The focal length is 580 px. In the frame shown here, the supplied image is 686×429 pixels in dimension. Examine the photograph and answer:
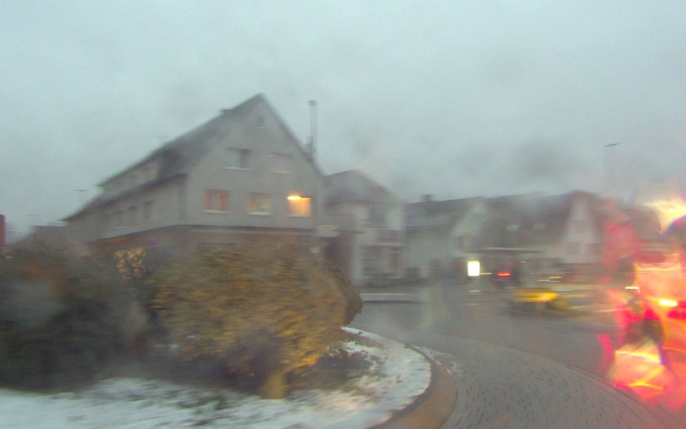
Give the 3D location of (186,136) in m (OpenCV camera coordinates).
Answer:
(-11.45, -5.45, 41.98)

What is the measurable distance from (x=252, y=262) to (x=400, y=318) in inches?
375

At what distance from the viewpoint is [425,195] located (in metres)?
59.4

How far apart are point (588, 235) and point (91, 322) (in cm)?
7077

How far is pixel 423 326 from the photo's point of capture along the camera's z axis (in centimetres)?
1314

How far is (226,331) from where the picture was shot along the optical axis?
5.58 meters

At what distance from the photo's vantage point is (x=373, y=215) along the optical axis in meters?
45.8

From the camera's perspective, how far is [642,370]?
8.52 m

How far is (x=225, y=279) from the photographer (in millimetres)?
5553

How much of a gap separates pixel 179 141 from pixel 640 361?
1454 inches

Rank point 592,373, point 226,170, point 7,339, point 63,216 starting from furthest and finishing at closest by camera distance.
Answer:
point 63,216 → point 226,170 → point 592,373 → point 7,339

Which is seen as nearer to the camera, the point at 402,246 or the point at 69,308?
the point at 69,308

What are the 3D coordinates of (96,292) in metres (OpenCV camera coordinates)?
(-2.72, 0.82, 6.13)

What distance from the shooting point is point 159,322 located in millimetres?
5908

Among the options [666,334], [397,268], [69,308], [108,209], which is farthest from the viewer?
[108,209]

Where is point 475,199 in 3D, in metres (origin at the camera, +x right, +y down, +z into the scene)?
(12.36, -1.31, 56.19)

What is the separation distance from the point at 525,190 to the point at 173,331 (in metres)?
16.3

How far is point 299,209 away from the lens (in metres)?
40.9

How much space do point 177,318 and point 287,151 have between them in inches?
1380

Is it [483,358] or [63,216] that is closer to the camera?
[483,358]

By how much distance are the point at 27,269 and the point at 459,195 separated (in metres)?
53.3

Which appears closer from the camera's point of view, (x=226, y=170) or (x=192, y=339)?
(x=192, y=339)

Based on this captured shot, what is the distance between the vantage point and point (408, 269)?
47212 millimetres
